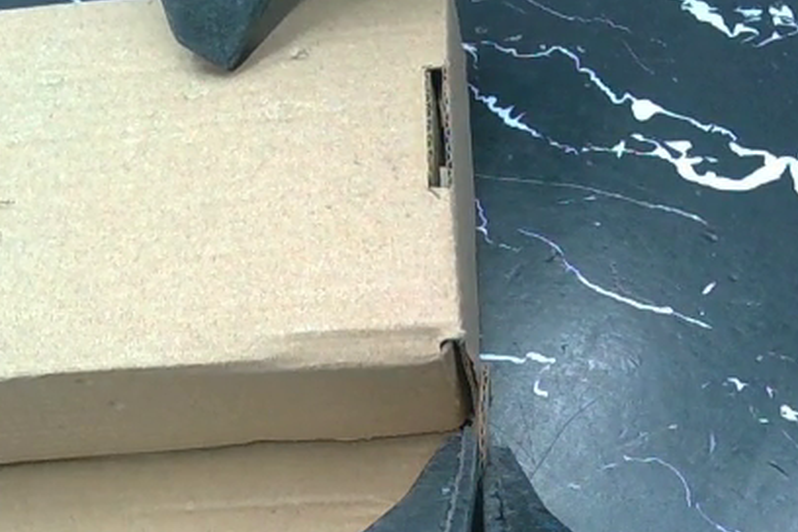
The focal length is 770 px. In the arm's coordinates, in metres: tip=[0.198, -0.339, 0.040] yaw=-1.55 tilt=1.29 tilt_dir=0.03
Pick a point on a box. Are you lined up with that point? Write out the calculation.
Box: at (171, 274)
Going straight down, the gripper lands at: (485, 499)
Offset right in the image ≈ -0.055 m
Offset up in the image ≈ 0.029 m
Image right, in the arm's axes = (cos(yaw), sin(yaw)) = (cos(-1.55), sin(-1.55)) = (0.021, -1.000)
Image up, in the arm's axes = (-sin(yaw), cos(yaw)) = (1.000, 0.021)
Move = offset right × image right + offset up × image up = -0.055 × (0.021, -1.000) + 0.029 × (1.000, 0.021) = (0.028, 0.056) m
Target = tip + move = (0.198, -0.339) + (0.028, 0.056) = (0.226, -0.283) m
Distance to move = √(0.028² + 0.056²) = 0.063 m
Lined up (within 0.02 m)? 0.063 ≥ 0.02, so no
